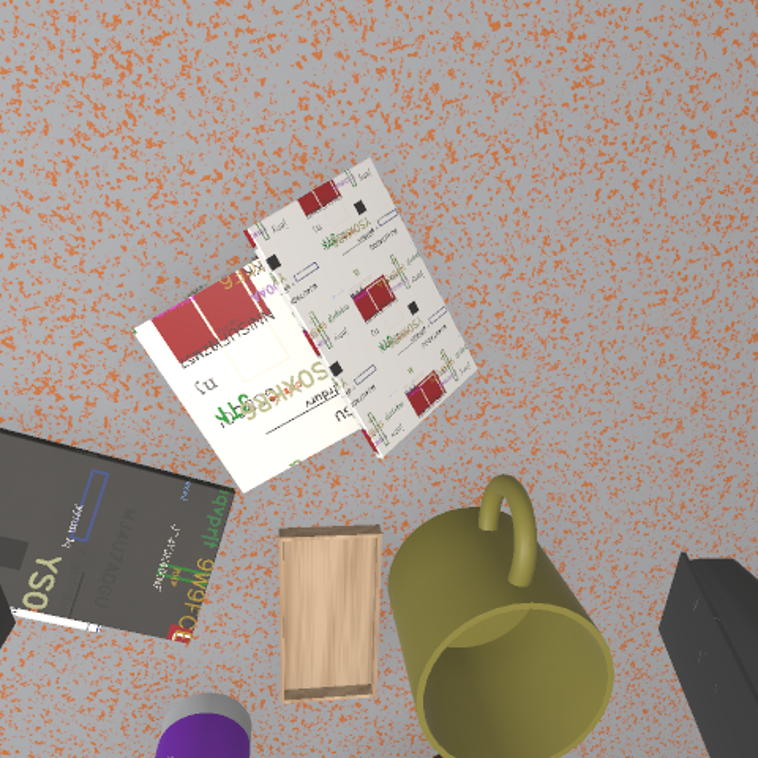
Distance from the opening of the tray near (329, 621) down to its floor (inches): 0.3
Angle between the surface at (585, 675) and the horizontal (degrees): 90
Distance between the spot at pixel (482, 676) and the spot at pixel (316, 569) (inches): 4.1
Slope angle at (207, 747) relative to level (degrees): 90
